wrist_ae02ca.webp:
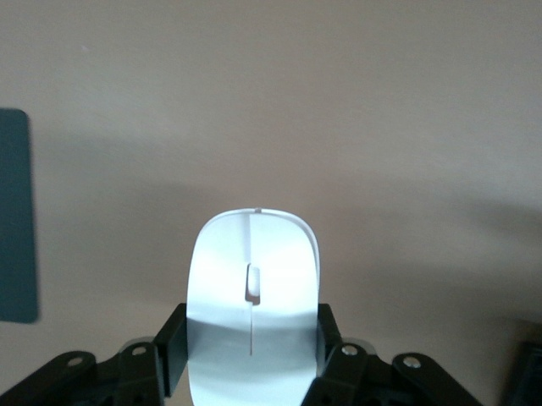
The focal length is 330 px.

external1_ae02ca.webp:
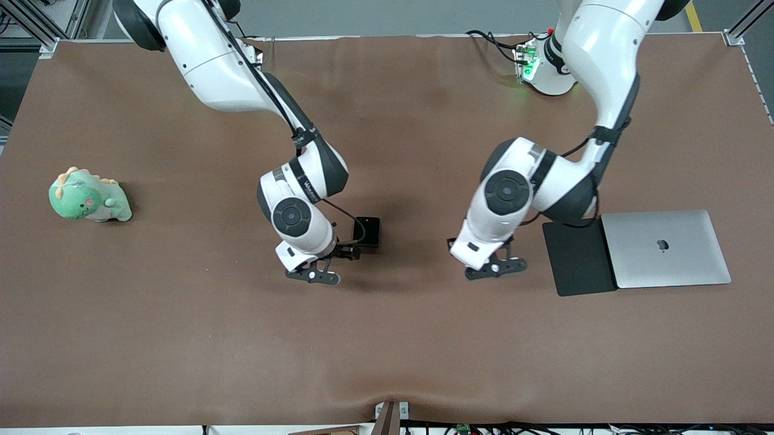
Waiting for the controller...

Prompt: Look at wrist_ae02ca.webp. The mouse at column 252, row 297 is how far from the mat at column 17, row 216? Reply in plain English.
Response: Between the mat at column 17, row 216 and the mouse at column 252, row 297, the distance is 29.0 cm.

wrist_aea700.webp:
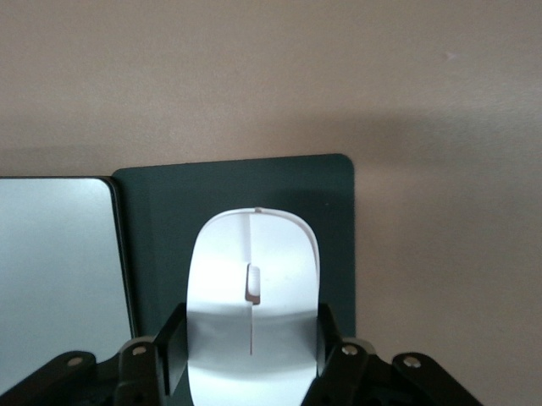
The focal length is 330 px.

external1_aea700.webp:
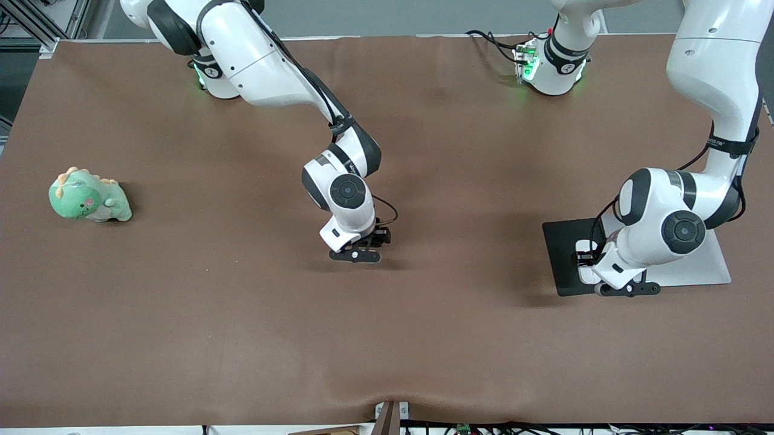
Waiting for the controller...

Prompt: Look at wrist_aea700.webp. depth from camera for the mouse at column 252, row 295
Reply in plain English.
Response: The mouse at column 252, row 295 sits 14.1 cm from the camera.

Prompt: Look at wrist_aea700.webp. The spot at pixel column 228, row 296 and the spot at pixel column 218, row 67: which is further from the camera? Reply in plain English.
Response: Seen from the camera, of the spot at pixel column 228, row 296 and the spot at pixel column 218, row 67 the further one is the spot at pixel column 218, row 67.

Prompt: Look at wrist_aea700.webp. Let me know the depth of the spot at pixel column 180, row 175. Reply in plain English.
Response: Along the camera's viewing axis, the spot at pixel column 180, row 175 is 21.7 cm out.

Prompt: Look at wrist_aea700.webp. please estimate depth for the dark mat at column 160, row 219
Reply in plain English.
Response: Judging by eye, the dark mat at column 160, row 219 is 22.5 cm from the camera.

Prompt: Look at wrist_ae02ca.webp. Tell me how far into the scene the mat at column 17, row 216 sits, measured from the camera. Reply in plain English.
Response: The mat at column 17, row 216 appears at a camera distance of 30.9 cm.

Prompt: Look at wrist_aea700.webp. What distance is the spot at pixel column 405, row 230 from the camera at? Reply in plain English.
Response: The distance between the lens and the spot at pixel column 405, row 230 is 22.0 cm.

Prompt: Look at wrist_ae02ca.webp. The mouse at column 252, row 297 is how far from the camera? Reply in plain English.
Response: The depth of the mouse at column 252, row 297 is 14.1 cm.

